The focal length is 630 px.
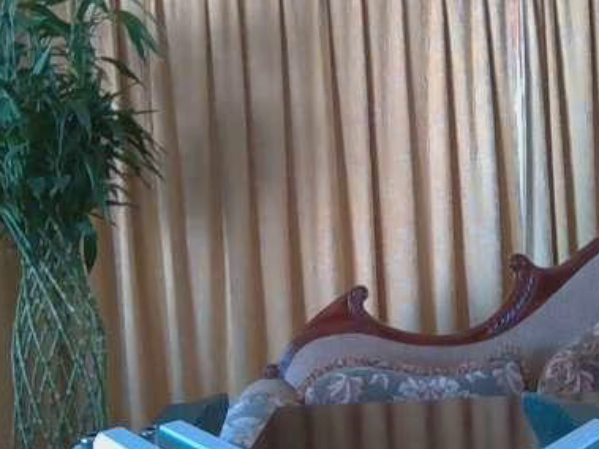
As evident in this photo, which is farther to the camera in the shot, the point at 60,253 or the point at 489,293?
the point at 489,293

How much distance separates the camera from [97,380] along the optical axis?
7.064 feet

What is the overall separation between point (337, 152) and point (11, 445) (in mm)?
1972

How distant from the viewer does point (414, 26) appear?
2680mm

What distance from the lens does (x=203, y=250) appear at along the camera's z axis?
2774mm

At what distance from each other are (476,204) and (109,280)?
1.637m

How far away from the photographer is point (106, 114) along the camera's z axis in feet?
7.139

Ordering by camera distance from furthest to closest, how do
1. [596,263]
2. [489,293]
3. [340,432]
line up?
[489,293]
[596,263]
[340,432]

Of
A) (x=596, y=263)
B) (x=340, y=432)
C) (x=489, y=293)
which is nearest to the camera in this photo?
(x=340, y=432)

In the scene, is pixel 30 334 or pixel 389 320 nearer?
pixel 30 334

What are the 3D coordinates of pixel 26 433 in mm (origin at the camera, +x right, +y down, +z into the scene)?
(-888, 683, 2047)

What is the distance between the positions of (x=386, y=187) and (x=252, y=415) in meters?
1.288

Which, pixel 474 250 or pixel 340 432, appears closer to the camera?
pixel 340 432

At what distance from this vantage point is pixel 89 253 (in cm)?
231.9

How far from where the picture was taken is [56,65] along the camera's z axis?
2.277 m

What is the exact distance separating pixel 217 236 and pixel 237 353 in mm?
527

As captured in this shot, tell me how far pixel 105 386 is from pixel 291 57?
1.538m

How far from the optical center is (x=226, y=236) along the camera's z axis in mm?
2769

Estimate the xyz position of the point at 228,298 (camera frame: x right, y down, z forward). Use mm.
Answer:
(-311, 328, 2775)

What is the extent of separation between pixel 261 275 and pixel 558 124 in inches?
56.70

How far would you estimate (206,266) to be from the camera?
9.096ft

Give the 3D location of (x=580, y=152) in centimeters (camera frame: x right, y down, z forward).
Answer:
(120.2, -30.8, 259.3)

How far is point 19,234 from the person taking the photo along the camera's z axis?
2.089m
